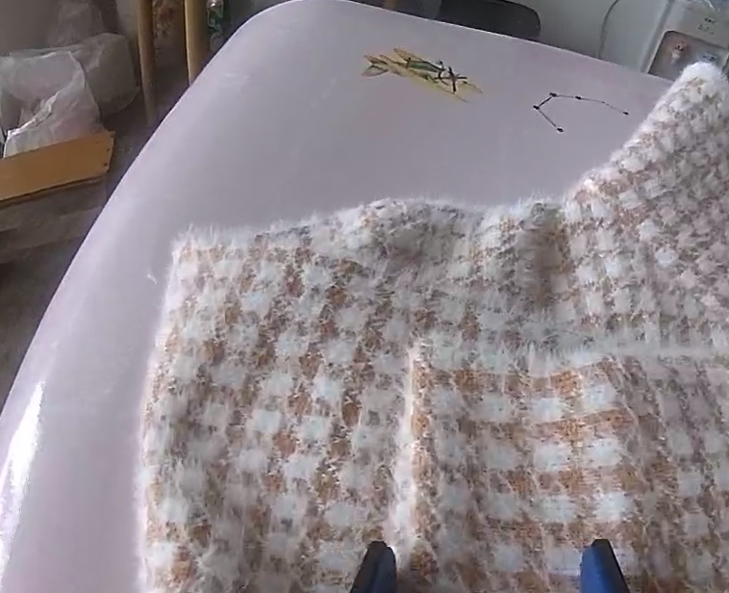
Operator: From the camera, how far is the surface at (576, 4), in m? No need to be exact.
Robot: 1.45
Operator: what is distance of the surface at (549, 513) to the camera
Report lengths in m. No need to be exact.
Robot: 0.12
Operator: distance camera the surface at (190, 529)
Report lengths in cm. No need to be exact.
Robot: 12
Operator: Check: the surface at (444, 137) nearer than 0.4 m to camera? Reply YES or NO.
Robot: YES
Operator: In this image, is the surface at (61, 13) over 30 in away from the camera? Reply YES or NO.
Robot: YES
